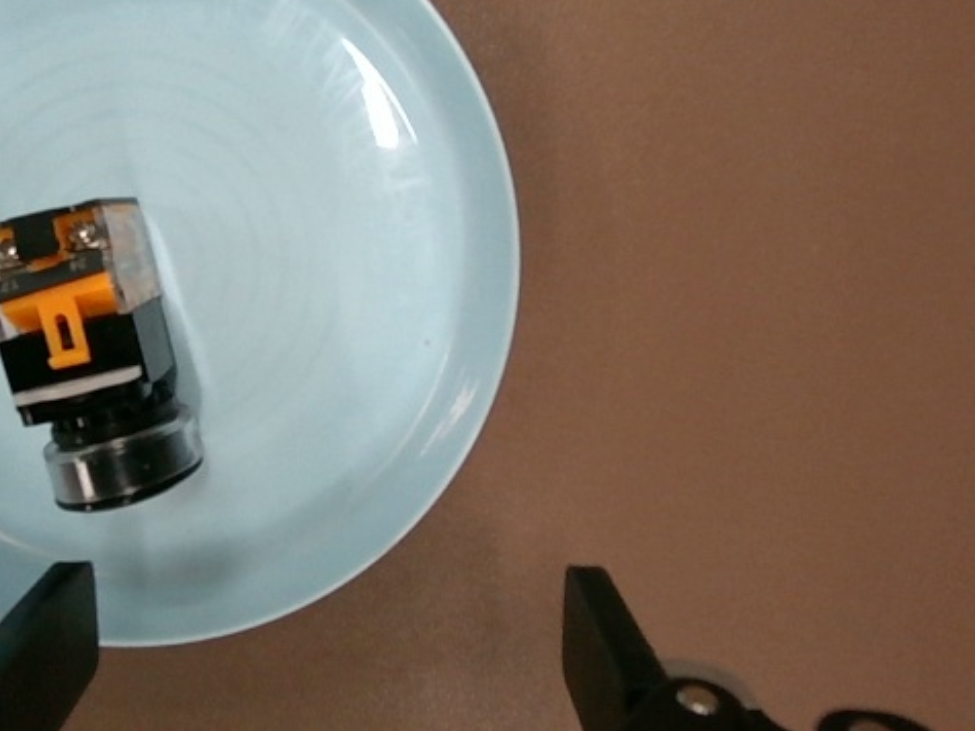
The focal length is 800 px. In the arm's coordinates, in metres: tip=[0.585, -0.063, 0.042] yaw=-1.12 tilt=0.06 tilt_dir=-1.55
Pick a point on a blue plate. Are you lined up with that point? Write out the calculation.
Blue plate: at (333, 52)
Where the gripper would land: (330, 541)
Offset right in the image ~ 0.003 m
Offset up in the image ~ 0.119 m
Image right, in the arm's axes = (cos(yaw), sin(yaw)) = (cos(-1.12), sin(-1.12)) = (0.436, -0.900)
Image up, in the arm's axes = (-sin(yaw), cos(yaw)) = (0.900, 0.436)
Move = offset right * image right + offset up * image up = 0.003 * (0.436, -0.900) + 0.119 * (0.900, 0.436) = (0.108, 0.049) m
Target = tip + move = (0.585, -0.063) + (0.108, 0.049) = (0.693, -0.014) m
Distance to move = sqrt(0.108**2 + 0.049**2) = 0.119 m
Lined up (within 0.02 m)? 0.119 >= 0.02, so no
